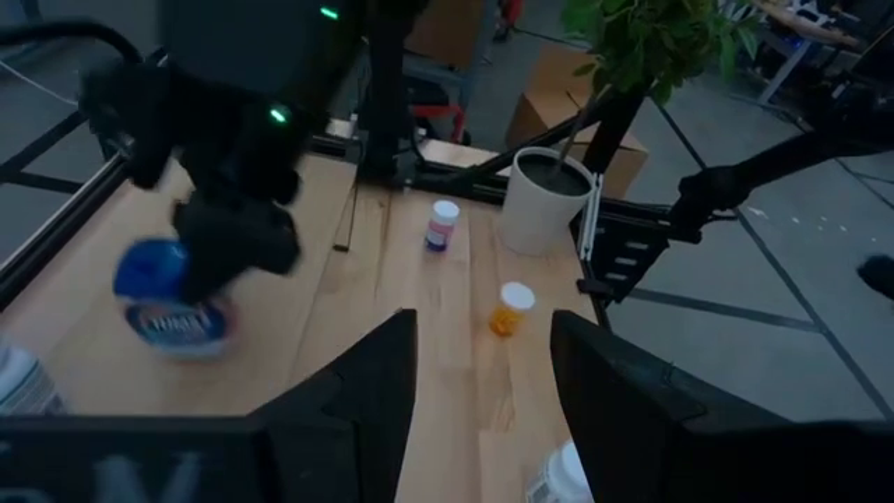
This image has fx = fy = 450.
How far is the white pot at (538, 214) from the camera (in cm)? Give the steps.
Actual size ≈ 10.9 cm
Opposite edges: (507, 189), (573, 217)
Size in pixels = √((573 - 507)² + (217 - 189)²) = 72 px
Depth = focal length · actual size / size in pixels = 450 · 10.9 / 72 = 68.1 cm
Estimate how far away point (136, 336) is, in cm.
34.1
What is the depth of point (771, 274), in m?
2.491
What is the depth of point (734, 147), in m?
3.713
